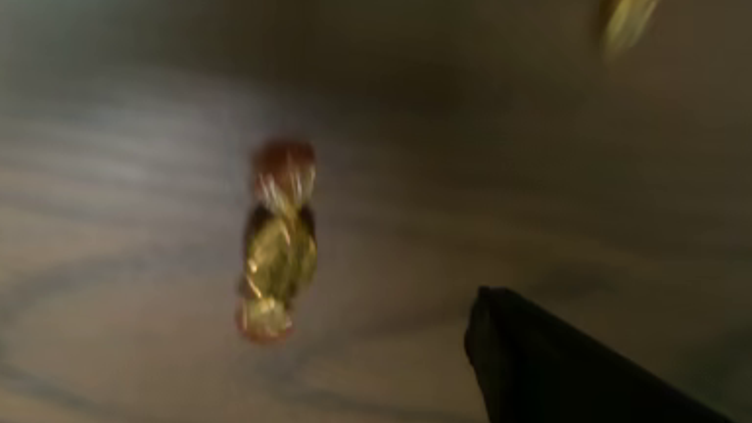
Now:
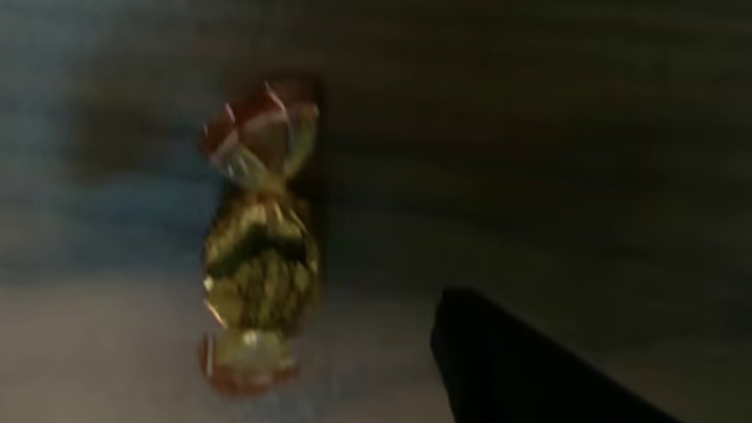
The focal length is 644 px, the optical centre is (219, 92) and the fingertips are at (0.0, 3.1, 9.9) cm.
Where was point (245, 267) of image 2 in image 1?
[274, 258]
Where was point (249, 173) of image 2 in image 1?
[278, 204]
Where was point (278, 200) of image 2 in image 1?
[293, 220]
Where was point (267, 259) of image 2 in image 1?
[286, 254]
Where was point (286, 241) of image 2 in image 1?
[298, 244]
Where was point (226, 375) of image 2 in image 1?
[253, 329]
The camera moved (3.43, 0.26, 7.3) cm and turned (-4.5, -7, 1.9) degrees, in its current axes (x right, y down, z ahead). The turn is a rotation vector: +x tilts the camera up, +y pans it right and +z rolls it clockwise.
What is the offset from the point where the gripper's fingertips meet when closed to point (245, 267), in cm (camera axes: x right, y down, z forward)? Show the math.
Match in image 1: (274, 258)
Lens distortion: small
With the camera's turn undone = (274, 258) rotated by (4.5, 7, -1.9) degrees = (358, 204)
Parallax in x = 358 - 245 = 113 px
Pixels from centre = 358 - 219 = 139 px
Depth = (focal length * move right - pixels from centre * move ahead) / parallax = (644 * 3.43 - 139 * 7.3) / 113 = (2208.92 - 1014.7) / 113 = 1194.22 / 113 = 10.6 cm
Right of the camera = (x - centre x) * depth / focal length = (245 - 219) * 10.6 / 644 = 0.4 cm
Down from the camera = (y - centre y) * depth / focal length = (267 - 92) * 10.6 / 644 = 2.9 cm
Offset = (right, down, depth) - fingertips = (0.4, 2.9, 10.6) - (0.0, 3.1, 9.9) = (0.4, -0.2, 0.7) cm
Between the fingers? maybe
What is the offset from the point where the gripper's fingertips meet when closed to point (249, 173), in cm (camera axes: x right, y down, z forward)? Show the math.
Match in image 1: (278, 204)
Lens distortion: small
With the camera's turn undone = (278, 204) rotated by (4.5, 7, -1.9) degrees = (361, 151)
Parallax in x = 361 - 249 = 112 px
Pixels from centre = 361 - 219 = 142 px
Depth = (focal length * move right - pixels from centre * move ahead) / parallax = (644 * 3.43 - 142 * 7.3) / 112 = (2208.92 - 1036.6) / 112 = 1172.32 / 112 = 10.5 cm
Right of the camera = (x - centre x) * depth / focal length = (249 - 219) * 10.5 / 644 = 0.5 cm
Down from the camera = (y - centre y) * depth / focal length = (173 - 92) * 10.5 / 644 = 1.3 cm
Offset = (right, down, depth) - fingertips = (0.5, 1.3, 10.5) - (0.0, 3.1, 9.9) = (0.5, -1.8, 0.6) cm
Between the fingers? maybe
